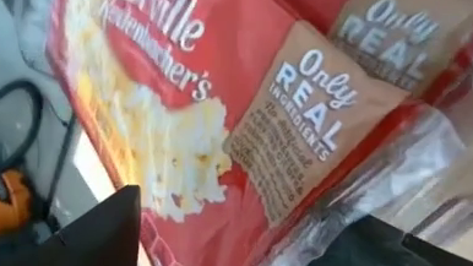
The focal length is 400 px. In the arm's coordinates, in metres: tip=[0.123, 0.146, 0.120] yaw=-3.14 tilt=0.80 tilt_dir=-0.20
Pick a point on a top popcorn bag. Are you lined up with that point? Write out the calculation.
Top popcorn bag: at (228, 108)
Going straight down, the gripper lands at: (233, 200)
Offset right in the image ≈ -0.004 m
Offset up in the image ≈ 0.027 m
Image right, in the arm's axes = (cos(yaw), sin(yaw)) = (cos(-3.14), sin(-3.14)) = (-1.000, -0.002)
Image up, in the arm's axes = (-sin(yaw), cos(yaw)) = (0.002, -1.000)
Move = offset right × image right + offset up × image up = -0.004 × (-1.000, -0.002) + 0.027 × (0.002, -1.000) = (0.004, -0.027) m
New position = tip + move = (0.123, 0.146) + (0.004, -0.027) = (0.127, 0.119) m
Distance to move = √(0.004² + (-0.027)²) = 0.027 m
Lined up (within 0.02 m)? 0.027 ≥ 0.02, so no
